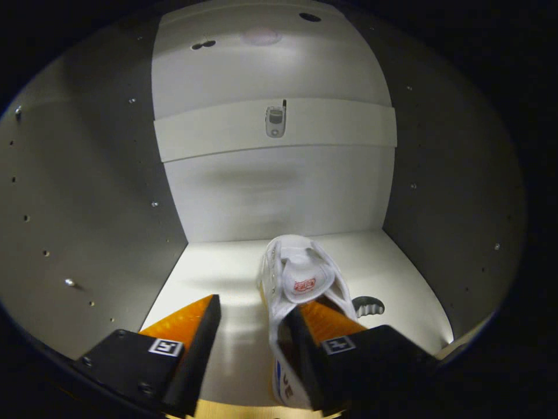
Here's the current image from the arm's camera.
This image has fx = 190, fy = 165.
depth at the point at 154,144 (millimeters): 198
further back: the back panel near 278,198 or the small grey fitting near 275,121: back panel
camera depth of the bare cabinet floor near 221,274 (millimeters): 225
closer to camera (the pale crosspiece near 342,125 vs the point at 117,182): point at 117,182
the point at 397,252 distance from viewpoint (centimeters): 24.1
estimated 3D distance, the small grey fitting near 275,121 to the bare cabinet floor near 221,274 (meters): 0.230
